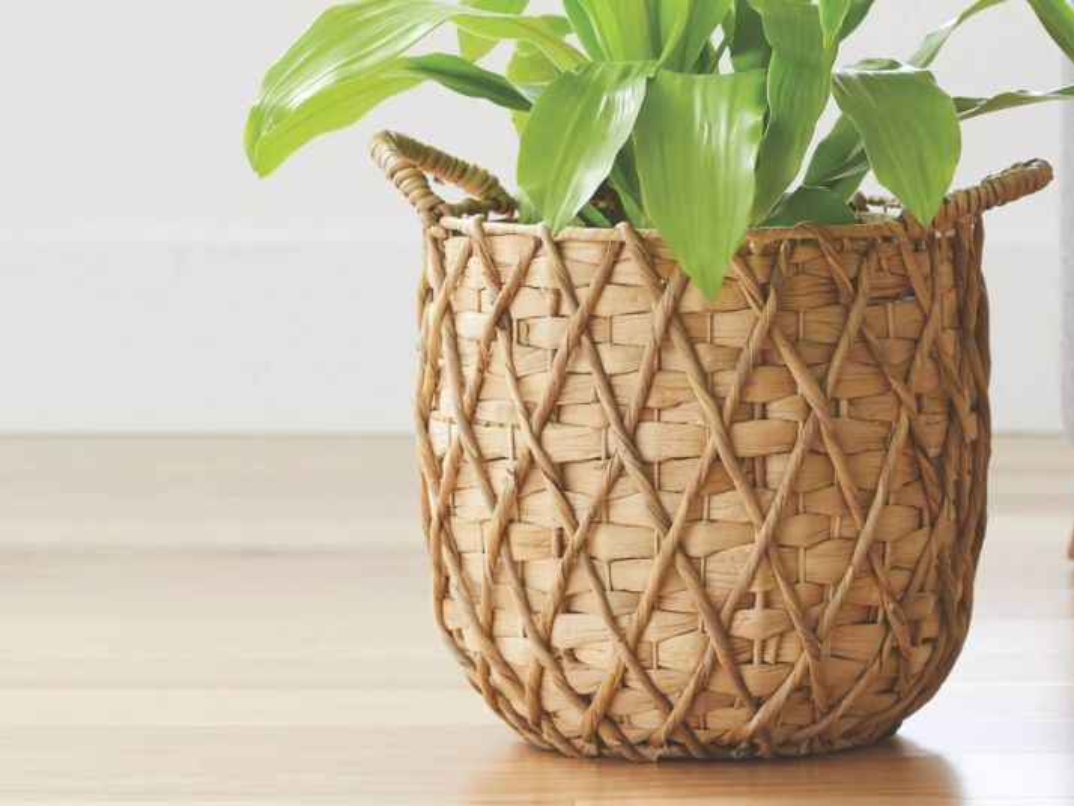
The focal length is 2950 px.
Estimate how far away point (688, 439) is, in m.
1.451
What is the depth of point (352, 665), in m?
1.759
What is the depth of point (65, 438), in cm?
257.7
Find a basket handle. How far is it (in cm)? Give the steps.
Pixel: (978, 193)
Edge pixels: (859, 209), (1052, 178)
Size in the image = √((1052 − 859)² + (209 − 178)²) = 195 px
Real size ≈ 10.0 cm
Depth = focal length × real size / size in the image = 2950 × 10.0 / 195 = 151.3 cm
